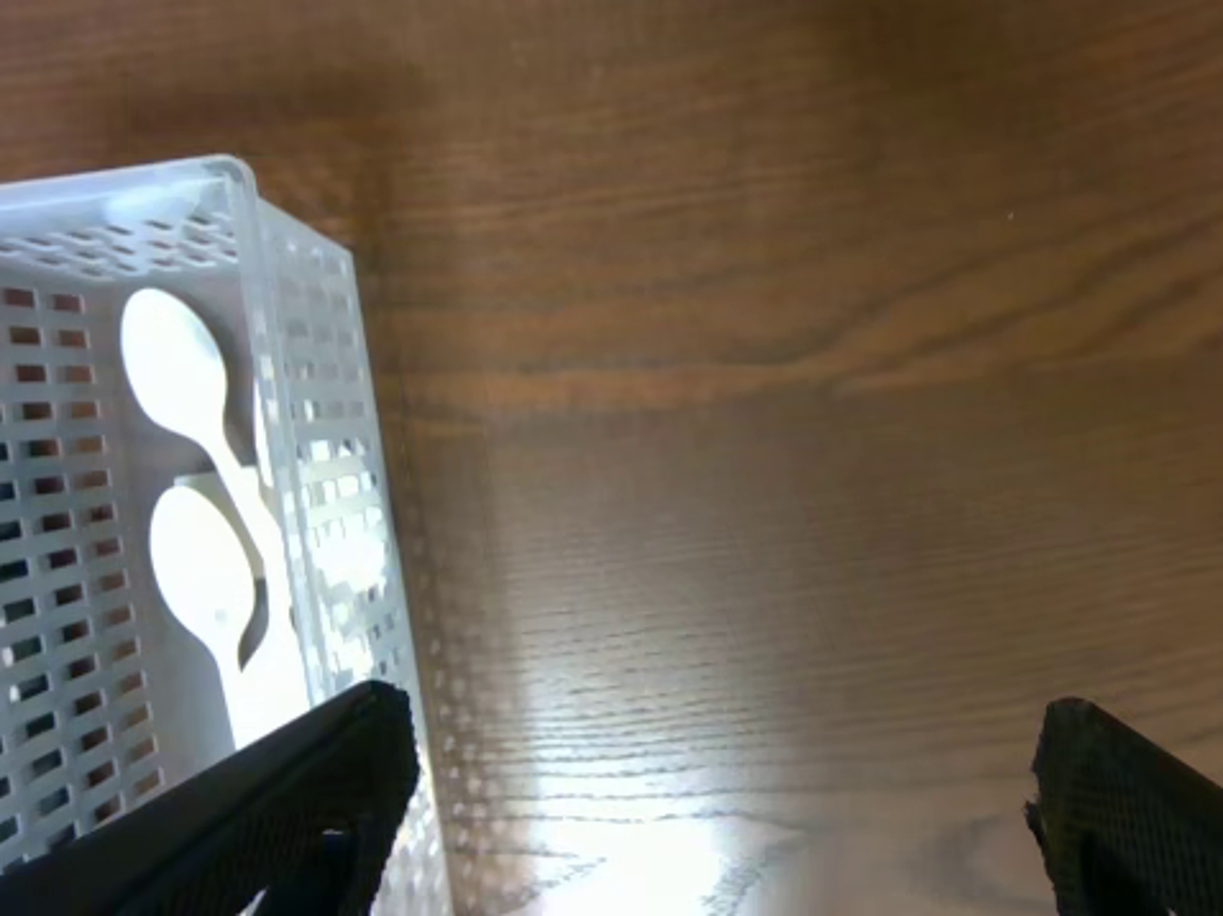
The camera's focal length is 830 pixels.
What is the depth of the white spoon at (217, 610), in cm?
33.6
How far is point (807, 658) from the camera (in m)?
0.34
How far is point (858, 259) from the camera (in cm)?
32.5
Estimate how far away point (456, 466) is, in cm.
33.2
